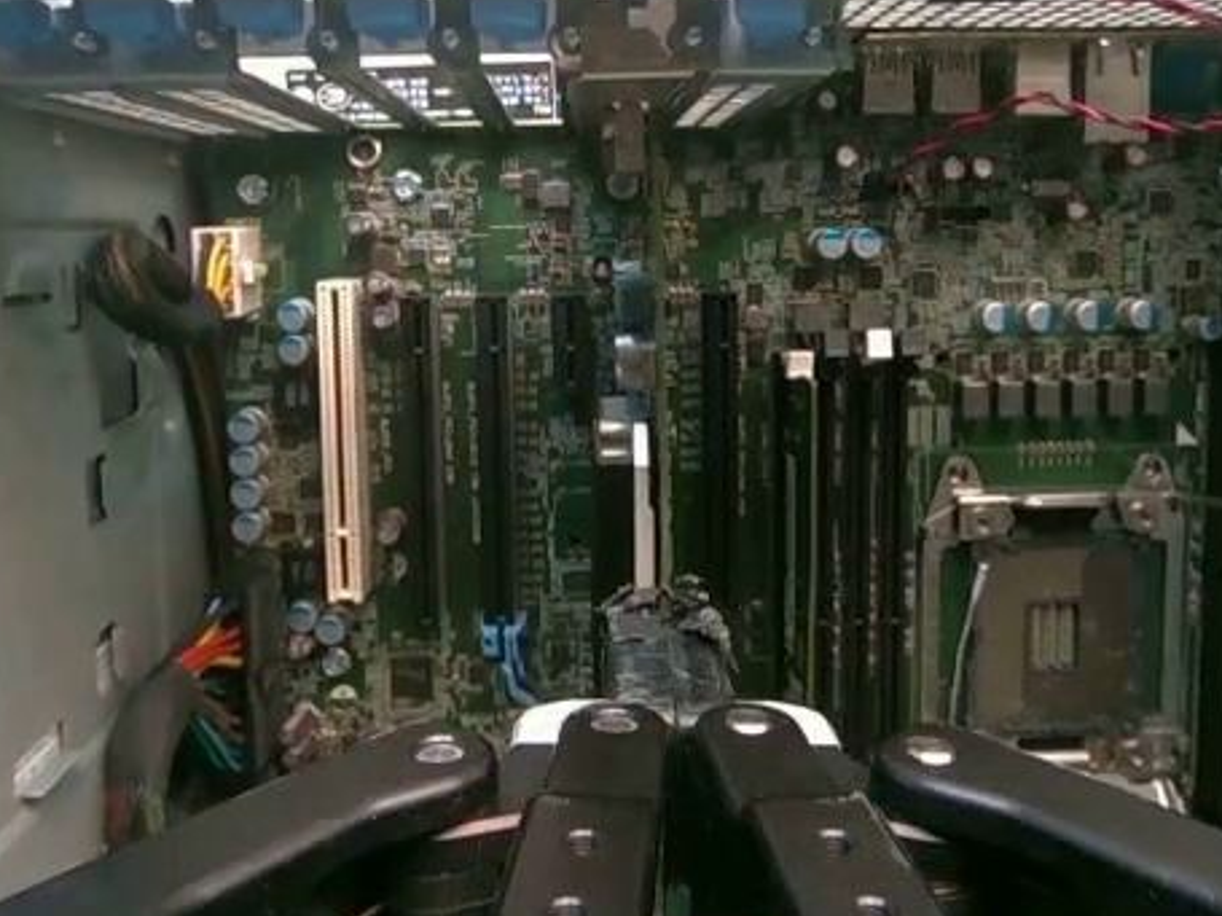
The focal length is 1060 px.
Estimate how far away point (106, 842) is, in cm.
22.8
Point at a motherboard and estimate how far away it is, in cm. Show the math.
Pixel: (855, 363)
Opposite edges: (236, 403), (1213, 412)
Apparent size = sqrt((1213 - 236)**2 + (412 - 403)**2) = 977 px
Real size ~ 27.4 cm
Depth = focal length * real size / apparent size = 1060 * 27.4 / 977 = 29.7 cm
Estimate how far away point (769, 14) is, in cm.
17.0
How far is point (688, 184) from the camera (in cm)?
29.0
